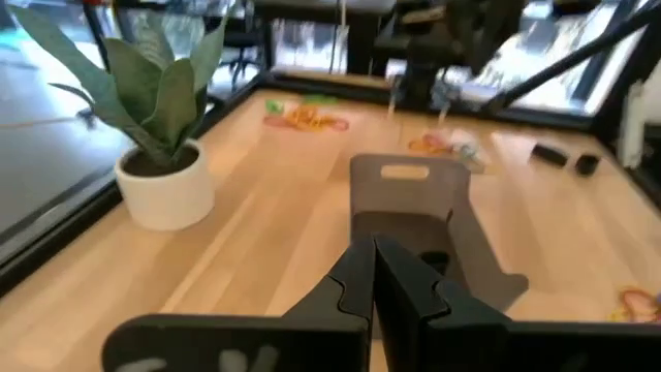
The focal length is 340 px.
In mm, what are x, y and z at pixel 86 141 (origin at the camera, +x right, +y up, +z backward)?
(-1634, 323, -2189)

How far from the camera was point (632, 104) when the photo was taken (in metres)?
0.59

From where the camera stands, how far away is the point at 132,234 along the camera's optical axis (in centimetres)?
37.8

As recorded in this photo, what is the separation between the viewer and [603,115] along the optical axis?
0.65 metres

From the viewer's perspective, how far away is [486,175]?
523 mm

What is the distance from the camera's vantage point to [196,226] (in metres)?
0.40

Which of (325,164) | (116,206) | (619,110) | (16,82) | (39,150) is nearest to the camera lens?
(116,206)

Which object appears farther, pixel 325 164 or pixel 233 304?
pixel 325 164

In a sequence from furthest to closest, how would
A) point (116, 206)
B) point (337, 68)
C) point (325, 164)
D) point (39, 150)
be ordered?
1. point (39, 150)
2. point (337, 68)
3. point (325, 164)
4. point (116, 206)

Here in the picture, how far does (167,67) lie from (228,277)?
201mm

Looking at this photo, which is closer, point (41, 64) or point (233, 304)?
point (233, 304)

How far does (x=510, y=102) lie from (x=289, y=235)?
55.6 centimetres

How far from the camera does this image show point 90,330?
28.4 centimetres

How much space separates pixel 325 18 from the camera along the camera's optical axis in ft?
3.26

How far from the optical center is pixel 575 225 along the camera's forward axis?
1.422 feet

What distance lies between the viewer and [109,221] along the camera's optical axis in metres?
0.39

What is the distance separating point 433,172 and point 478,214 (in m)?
0.10

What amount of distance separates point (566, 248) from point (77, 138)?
8.857 ft

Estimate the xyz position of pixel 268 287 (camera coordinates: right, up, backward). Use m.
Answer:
(-0.065, -0.097, -0.331)

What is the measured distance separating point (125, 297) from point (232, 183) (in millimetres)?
199

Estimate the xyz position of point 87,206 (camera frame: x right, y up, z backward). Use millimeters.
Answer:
(-290, -19, -390)

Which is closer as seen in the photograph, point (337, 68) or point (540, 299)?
point (540, 299)

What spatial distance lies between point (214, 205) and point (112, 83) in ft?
0.58
